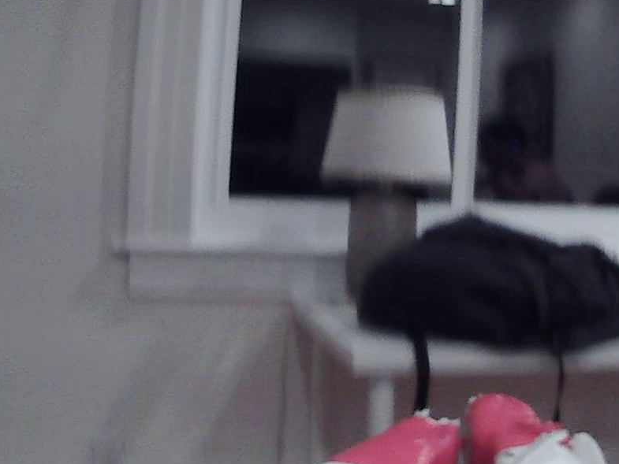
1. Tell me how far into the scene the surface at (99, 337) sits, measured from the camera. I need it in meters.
Approximately 1.840m.
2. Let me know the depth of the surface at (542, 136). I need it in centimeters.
Approximately 201.1cm.
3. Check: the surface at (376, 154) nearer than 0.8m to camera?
No.
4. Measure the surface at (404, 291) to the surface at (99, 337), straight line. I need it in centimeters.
Approximately 86.3cm.
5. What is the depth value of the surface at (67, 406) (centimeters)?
Approximately 184.4cm.
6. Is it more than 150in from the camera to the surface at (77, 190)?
No.
